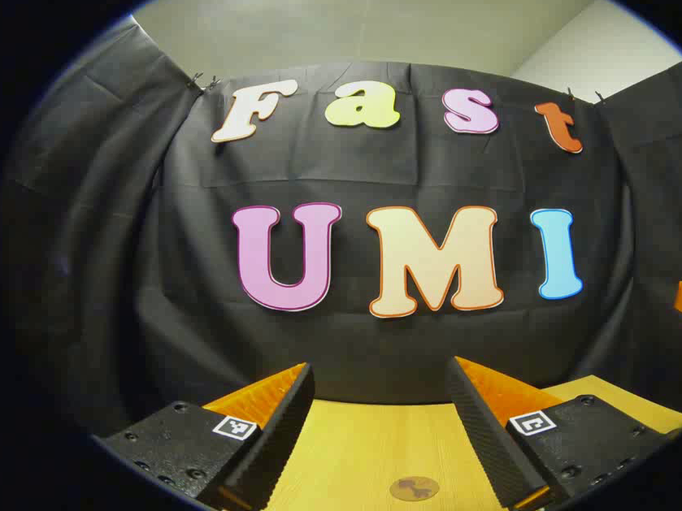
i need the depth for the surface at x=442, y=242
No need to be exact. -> 60 cm
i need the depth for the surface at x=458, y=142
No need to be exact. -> 62 cm
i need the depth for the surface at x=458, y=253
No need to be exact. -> 58 cm
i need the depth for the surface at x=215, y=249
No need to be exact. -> 67 cm
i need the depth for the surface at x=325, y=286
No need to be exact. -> 62 cm
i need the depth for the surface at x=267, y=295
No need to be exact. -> 64 cm
